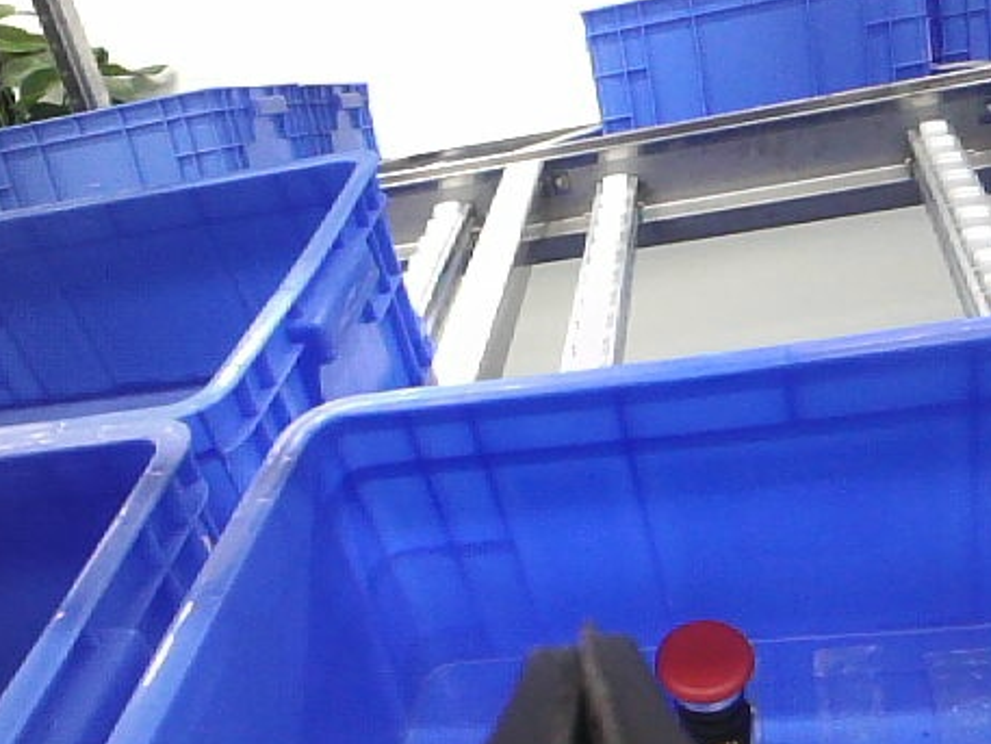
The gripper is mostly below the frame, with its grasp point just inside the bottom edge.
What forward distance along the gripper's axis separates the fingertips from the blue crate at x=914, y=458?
Roughly 31.4 centimeters.
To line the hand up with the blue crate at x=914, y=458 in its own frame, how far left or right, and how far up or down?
Right by 14.0 centimeters and down by 9.5 centimeters.
